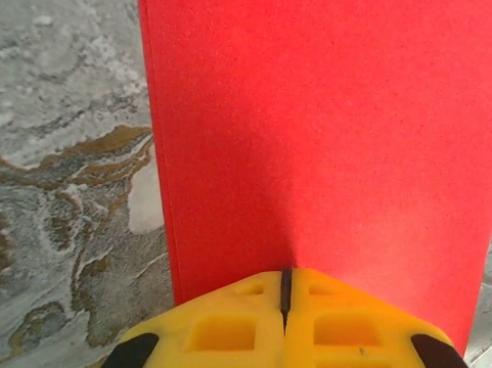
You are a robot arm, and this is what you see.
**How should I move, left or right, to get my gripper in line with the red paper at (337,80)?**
right

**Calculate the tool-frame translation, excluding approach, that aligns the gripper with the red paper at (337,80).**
right: 1.1 cm / up: 4.8 cm

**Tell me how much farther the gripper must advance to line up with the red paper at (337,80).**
1.0 cm

